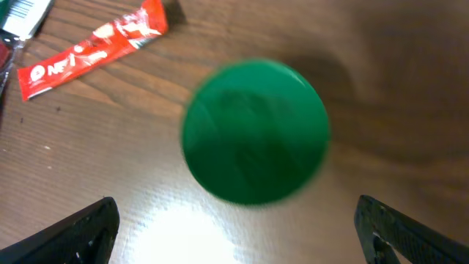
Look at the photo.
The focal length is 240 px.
can u tell if the packet at (122,35) is left or right of gripper
left

by how far is the packet at (122,35) above or below the gripper axis in the wrist cam image
Spell it out.
up six centimetres

How far forward, along the gripper's axis, is the packet at (122,35) from the tips of the jaws? Spell it out.
thirteen centimetres

